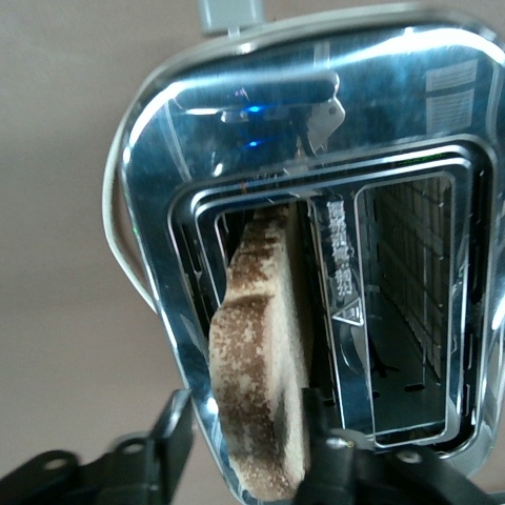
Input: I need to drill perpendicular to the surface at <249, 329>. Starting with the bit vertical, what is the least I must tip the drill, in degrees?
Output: 66 deg
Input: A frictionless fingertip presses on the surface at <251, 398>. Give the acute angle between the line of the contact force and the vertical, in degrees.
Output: 19 deg
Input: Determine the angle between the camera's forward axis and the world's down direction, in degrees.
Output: 25 deg
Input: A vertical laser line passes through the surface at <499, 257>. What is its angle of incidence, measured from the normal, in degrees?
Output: 13 deg
